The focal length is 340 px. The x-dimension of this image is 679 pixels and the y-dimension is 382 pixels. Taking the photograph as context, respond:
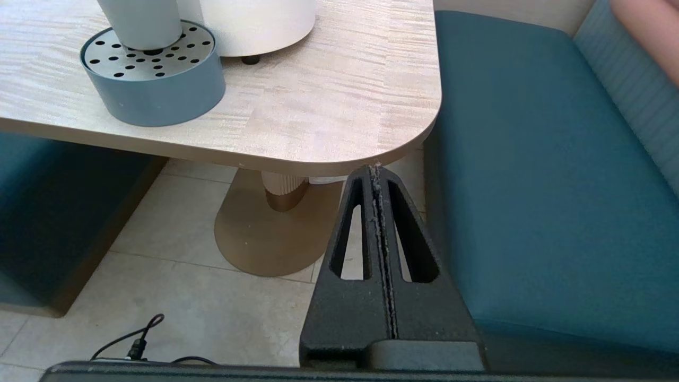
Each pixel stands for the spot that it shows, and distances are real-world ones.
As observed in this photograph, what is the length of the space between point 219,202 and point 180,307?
1.220 ft

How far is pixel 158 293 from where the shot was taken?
39.07 inches

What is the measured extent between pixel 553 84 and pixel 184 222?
48.40 inches

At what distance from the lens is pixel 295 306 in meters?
0.995

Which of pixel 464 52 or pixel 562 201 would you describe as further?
pixel 464 52

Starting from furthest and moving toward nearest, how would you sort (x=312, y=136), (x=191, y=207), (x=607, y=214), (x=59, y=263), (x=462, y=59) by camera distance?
1. (x=191, y=207)
2. (x=462, y=59)
3. (x=59, y=263)
4. (x=607, y=214)
5. (x=312, y=136)

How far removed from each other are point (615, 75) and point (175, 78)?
1.241 m

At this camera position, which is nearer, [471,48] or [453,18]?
[471,48]

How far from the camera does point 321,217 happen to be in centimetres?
117.8

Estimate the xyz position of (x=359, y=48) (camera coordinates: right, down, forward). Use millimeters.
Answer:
(28, -189, 459)

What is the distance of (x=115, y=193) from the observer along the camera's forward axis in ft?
3.330

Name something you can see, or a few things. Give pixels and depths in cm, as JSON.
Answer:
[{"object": "drip tray", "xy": [159, 90], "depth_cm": 30.9}]

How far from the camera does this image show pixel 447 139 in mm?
854

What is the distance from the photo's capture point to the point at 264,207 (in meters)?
1.183

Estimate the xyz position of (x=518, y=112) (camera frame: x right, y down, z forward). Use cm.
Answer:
(47.7, -20.7, 90.8)

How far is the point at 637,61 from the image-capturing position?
952 mm

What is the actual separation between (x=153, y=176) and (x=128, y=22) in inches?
40.20

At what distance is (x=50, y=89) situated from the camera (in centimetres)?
36.2
